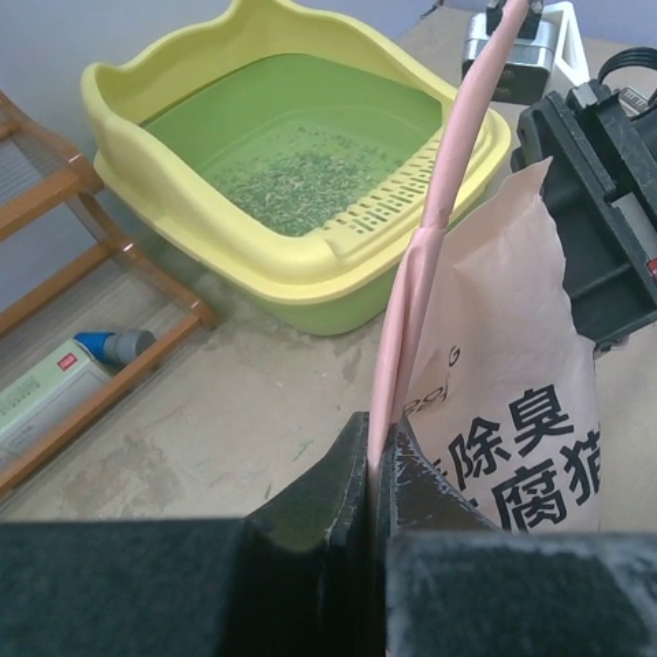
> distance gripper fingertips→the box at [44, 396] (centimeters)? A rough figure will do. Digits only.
36
